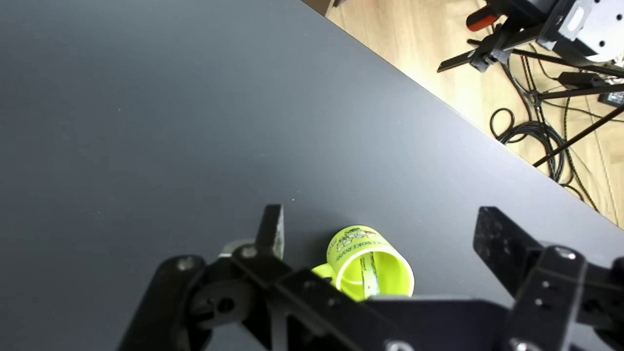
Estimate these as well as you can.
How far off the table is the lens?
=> 46.0cm
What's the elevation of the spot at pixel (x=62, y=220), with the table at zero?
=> 0.0cm
